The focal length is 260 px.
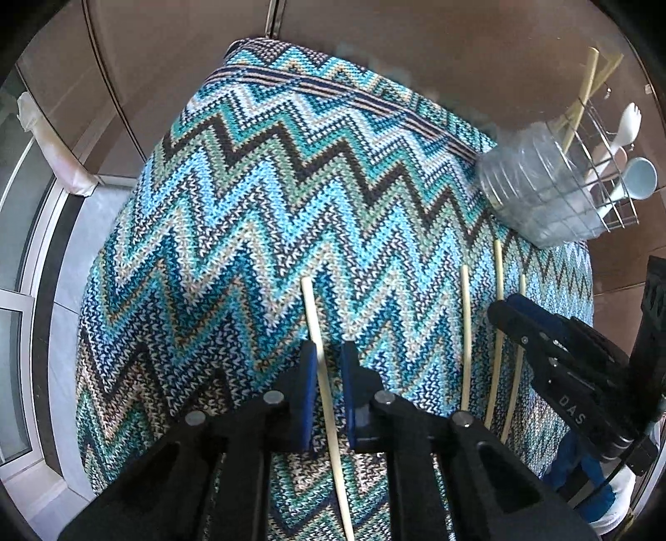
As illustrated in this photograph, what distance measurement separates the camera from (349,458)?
125 millimetres

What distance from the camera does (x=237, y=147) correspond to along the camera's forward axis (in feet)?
0.449

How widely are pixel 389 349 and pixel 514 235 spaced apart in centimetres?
17.8

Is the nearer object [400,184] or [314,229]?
[314,229]

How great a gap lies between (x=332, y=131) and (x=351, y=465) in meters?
0.219

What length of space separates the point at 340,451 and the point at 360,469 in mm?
21

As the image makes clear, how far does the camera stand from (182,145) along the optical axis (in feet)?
0.416

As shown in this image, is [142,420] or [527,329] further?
[527,329]

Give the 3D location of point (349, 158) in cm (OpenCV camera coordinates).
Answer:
(1.3, -8.2, 15.7)

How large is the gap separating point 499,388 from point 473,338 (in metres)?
0.060

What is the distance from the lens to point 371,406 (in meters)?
0.078

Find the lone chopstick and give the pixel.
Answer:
[320, 365]

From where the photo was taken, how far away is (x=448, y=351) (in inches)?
6.11

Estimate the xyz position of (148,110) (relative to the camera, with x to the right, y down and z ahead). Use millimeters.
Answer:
(-278, -261, 252)

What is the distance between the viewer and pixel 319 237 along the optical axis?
14.2cm

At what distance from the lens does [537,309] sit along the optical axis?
145 mm

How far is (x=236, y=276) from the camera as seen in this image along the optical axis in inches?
4.94

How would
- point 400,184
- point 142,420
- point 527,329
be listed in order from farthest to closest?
point 400,184
point 527,329
point 142,420
